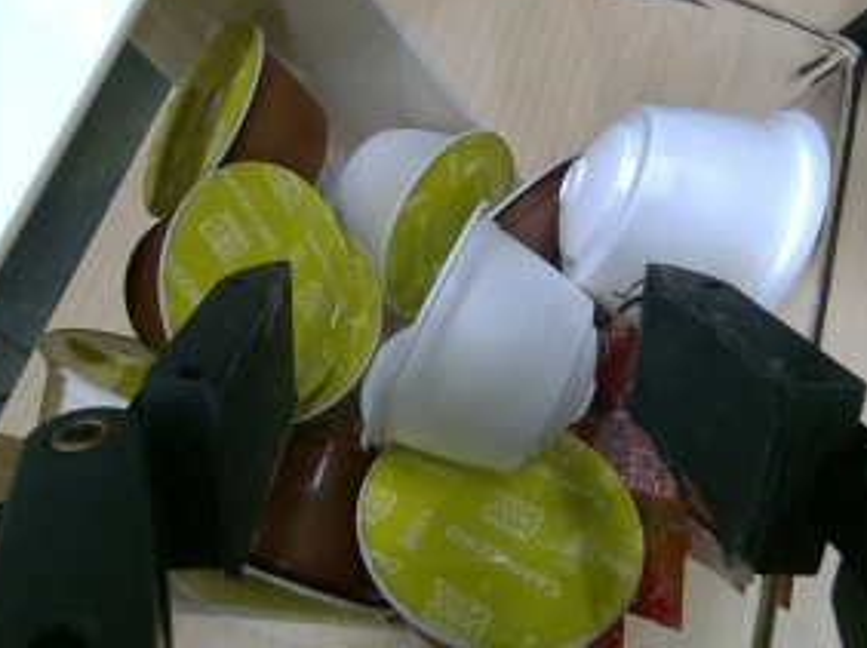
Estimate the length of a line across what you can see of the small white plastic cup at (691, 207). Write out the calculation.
Real size ≈ 4.4 cm
Endpoints: (561, 207), (825, 207)
Size in pixels = 825 - 561 = 264 px
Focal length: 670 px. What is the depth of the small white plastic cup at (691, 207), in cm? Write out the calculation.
Depth = focal length * real size / size in pixels = 670 * 4.4 / 264 = 11.2 cm
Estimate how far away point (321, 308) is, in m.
0.154
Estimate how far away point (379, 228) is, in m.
0.164
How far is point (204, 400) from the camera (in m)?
0.067
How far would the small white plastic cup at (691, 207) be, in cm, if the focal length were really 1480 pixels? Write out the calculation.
Depth = focal length * real size / size in pixels = 1480 * 4.4 / 264 = 24.7 cm
